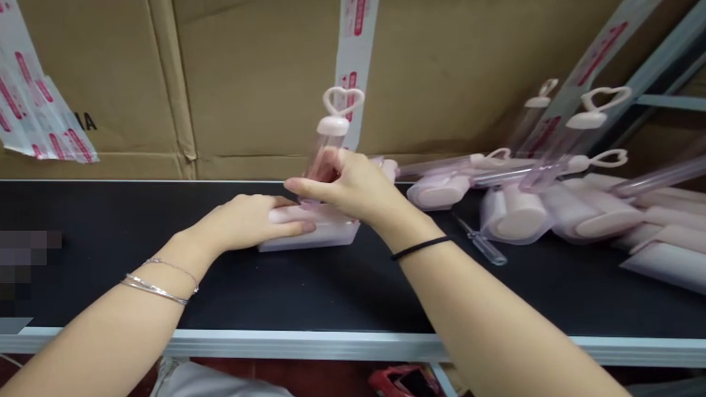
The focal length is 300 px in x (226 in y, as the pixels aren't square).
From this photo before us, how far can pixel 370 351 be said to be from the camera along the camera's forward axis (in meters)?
0.227

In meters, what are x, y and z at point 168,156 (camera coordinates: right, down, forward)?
(-0.305, -0.103, 0.459)

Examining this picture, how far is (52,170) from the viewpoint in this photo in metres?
0.400

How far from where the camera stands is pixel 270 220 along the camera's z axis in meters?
0.282

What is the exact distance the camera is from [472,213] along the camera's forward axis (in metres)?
0.507

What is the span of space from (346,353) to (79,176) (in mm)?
557

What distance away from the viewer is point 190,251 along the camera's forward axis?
0.207 metres

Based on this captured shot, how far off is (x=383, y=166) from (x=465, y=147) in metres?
0.144

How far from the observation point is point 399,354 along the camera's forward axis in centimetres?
23.5

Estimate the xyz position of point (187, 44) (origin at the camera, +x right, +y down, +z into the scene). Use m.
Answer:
(-0.220, -0.271, 0.405)

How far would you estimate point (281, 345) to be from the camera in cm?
20.3

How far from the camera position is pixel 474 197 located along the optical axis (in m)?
0.531

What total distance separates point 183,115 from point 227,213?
299mm

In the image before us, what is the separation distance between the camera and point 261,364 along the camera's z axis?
80.1cm

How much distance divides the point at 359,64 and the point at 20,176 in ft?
1.968

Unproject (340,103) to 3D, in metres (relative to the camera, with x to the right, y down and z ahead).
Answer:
(-0.028, -0.181, 0.505)

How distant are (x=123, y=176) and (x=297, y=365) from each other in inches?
34.89
